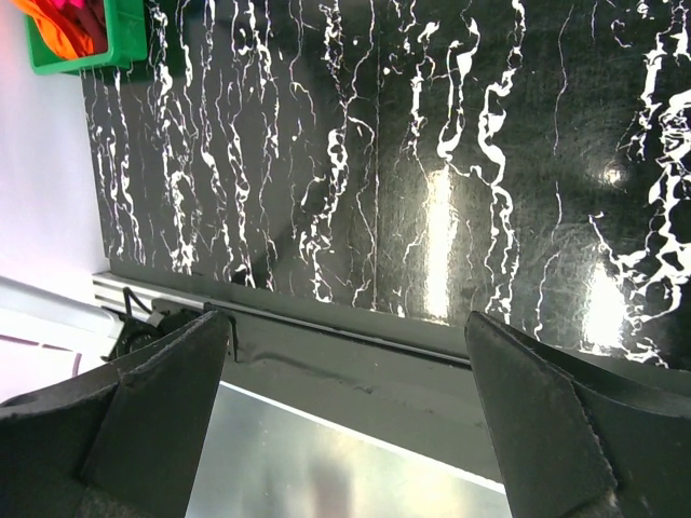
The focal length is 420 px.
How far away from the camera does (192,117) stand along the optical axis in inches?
23.25

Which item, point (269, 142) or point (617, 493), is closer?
point (617, 493)

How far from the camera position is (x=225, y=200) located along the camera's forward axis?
0.585 meters

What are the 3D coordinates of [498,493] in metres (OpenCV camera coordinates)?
(0.158, 0.245, 0.445)

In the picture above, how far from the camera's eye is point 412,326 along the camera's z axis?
0.466 m

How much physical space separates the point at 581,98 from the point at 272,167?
342 millimetres

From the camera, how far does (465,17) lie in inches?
14.71

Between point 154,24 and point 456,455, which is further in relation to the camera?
point 154,24

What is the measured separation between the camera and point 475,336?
141mm

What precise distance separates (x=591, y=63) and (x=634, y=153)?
0.260 feet

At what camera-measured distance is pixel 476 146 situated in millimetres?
390

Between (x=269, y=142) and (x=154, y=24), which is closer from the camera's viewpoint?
(x=269, y=142)

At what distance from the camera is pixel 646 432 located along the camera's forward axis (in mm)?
60

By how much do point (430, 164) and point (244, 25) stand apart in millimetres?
298

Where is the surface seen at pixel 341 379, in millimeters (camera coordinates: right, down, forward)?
(-10, 145, 529)

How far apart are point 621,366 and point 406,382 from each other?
21.2cm

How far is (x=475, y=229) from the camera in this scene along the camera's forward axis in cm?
40.5
